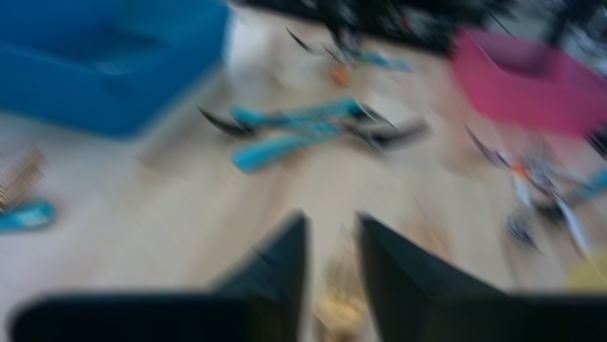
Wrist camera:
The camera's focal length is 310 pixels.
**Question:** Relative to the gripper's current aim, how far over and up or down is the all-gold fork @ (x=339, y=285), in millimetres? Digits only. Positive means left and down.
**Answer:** (-11, 80)

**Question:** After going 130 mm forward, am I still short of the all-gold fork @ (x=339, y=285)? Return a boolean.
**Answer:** False

